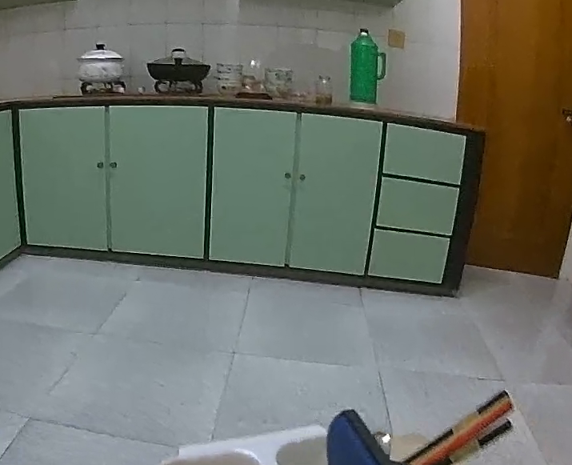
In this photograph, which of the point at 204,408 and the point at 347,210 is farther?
the point at 347,210

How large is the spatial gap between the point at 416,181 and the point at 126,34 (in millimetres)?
1683

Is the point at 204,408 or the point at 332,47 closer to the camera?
the point at 204,408

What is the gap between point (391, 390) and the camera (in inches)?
58.61

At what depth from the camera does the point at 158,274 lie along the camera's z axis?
2.158 metres

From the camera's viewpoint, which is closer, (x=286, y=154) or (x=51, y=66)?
(x=286, y=154)

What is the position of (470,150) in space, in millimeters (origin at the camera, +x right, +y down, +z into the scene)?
(830, -372, 2053)

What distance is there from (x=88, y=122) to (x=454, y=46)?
1.942 metres

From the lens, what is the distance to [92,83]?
2213 mm

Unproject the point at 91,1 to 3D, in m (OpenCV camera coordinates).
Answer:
(-1.000, -1.336, 2.392)

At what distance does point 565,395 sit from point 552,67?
1.851 m

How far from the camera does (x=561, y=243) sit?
9.042 ft

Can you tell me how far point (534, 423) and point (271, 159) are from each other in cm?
145.4

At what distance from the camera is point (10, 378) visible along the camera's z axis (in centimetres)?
126.0

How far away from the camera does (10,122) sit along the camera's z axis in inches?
79.24

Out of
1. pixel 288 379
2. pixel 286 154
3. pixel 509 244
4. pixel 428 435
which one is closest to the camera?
pixel 428 435

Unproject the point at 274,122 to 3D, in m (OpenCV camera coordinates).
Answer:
(-0.034, -0.464, 2.047)

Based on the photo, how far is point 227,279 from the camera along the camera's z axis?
85.38 inches

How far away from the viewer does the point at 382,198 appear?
2.128m

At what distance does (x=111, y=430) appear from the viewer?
1137 mm

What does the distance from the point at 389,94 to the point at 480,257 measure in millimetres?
1072

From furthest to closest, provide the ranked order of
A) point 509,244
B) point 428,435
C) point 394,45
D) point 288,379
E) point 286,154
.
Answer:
1. point 509,244
2. point 394,45
3. point 286,154
4. point 288,379
5. point 428,435

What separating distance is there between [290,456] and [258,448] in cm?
2.8
